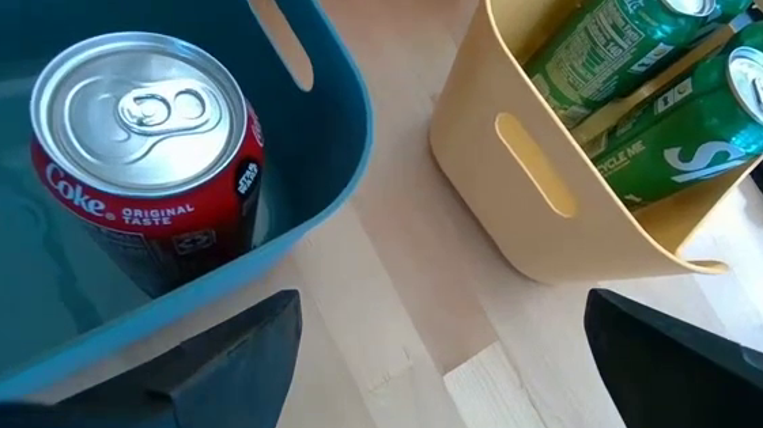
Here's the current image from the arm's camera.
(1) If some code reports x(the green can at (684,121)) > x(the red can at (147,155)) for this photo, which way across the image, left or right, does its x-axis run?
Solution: right
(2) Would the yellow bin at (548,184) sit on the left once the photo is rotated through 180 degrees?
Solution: yes
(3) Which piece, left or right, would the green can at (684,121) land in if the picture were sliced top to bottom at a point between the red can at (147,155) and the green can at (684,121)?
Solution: right
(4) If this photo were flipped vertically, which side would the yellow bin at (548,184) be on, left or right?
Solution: right
